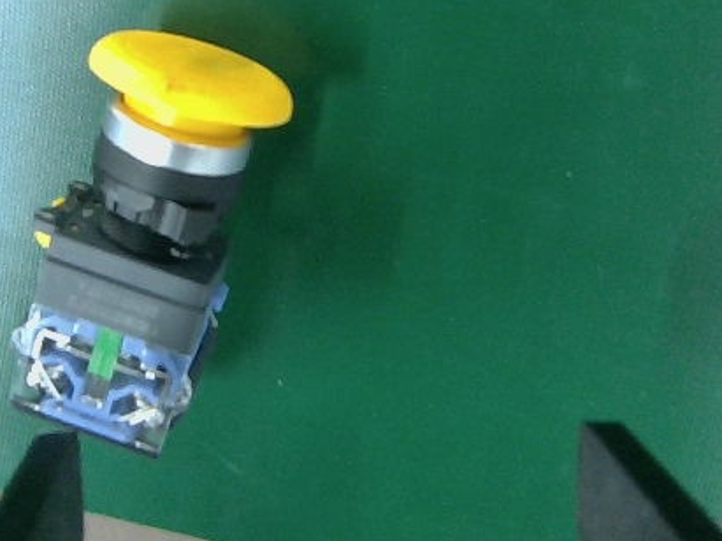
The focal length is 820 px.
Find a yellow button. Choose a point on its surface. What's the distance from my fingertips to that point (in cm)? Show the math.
Where the fingertips would meet: at (323, 443), depth: about 16.0 cm
Yellow button: at (199, 88), depth: about 14.9 cm
Ahead = object depth - fingertip depth = 14.9 - 16.0 = -1.1 cm
Right of the fingertips: about -2.3 cm
Down from the fingertips: about -6.9 cm
Total distance = sqrt(ahead^2 + right^2 + down^2) = sqrt((-1.1)^2 + (-2.3)^2 + (-6.9)^2) = 7.4 cm
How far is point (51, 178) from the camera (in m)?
0.18
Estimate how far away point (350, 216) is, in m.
0.18
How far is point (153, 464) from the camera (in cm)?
19.1
